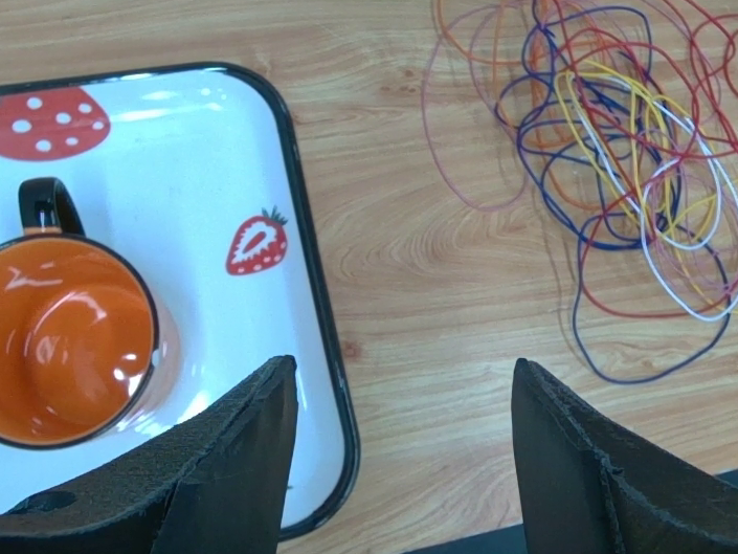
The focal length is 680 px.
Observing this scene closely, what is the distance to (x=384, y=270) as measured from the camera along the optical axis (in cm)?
40.0

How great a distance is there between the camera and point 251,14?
0.421m

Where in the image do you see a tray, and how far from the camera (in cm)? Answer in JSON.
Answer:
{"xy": [303, 300], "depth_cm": 38.4}

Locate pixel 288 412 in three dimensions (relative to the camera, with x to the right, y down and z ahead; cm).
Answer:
(-1.6, 2.7, 13.8)

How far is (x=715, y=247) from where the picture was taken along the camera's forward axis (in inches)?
17.02

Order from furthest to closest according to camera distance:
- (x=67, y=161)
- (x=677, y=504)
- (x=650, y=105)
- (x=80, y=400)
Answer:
(x=650, y=105)
(x=67, y=161)
(x=80, y=400)
(x=677, y=504)

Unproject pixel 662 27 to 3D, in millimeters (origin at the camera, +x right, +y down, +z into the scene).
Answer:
(203, -172, 460)

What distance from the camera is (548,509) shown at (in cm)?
10.8

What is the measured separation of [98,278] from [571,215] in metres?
0.275

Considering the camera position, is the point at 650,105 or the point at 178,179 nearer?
the point at 178,179

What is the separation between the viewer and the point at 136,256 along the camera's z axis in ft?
1.246

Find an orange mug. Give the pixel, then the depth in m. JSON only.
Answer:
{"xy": [43, 339], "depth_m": 0.357}

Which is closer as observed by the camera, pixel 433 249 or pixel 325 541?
pixel 325 541

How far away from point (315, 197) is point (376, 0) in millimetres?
137

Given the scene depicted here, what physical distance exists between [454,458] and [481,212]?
0.485 ft

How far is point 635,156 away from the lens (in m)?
0.432

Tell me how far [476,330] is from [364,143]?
131 mm

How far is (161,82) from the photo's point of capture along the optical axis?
391 mm

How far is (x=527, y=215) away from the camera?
419mm
